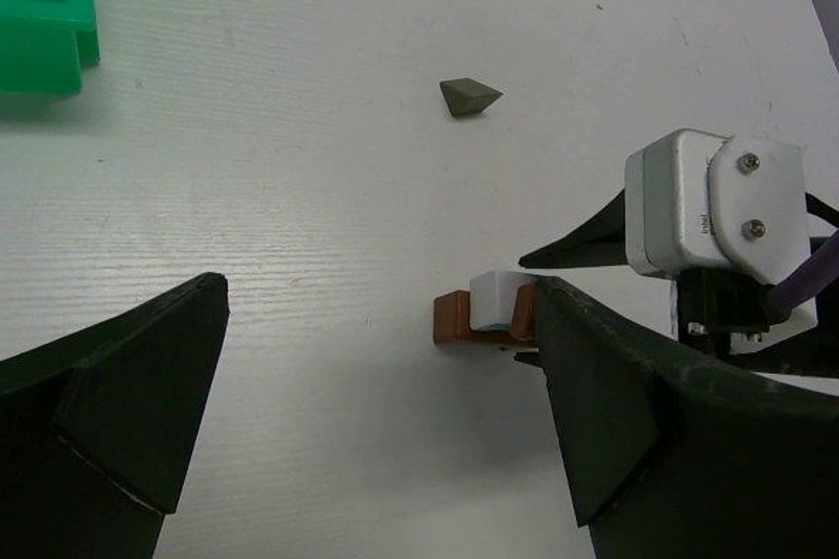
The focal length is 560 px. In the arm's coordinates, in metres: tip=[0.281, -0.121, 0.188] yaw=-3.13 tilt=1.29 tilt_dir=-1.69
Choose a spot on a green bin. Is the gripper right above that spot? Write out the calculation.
Green bin: at (27, 27)
Where the gripper would land: (247, 365)
Gap right in the image: about -0.121 m
Gap up in the image: about 0.122 m
Image right, in the arm's axes = (cos(yaw), sin(yaw)) = (cos(-3.13), sin(-3.13)) = (-1.000, -0.012)
Image up, in the arm's axes = (-sin(yaw), cos(yaw)) = (0.012, -1.000)
Move = gap right * image right + gap up * image up = -0.121 * (-1.000, -0.012) + 0.122 * (0.012, -1.000) = (0.122, -0.121) m
Goal = tip + move = (0.281, -0.121) + (0.122, -0.121) = (0.403, -0.242) m
Distance to move = sqrt(0.122^2 + (-0.121)^2) = 0.172 m
Lined up (within 0.02 m)? 0.172 >= 0.02, so no
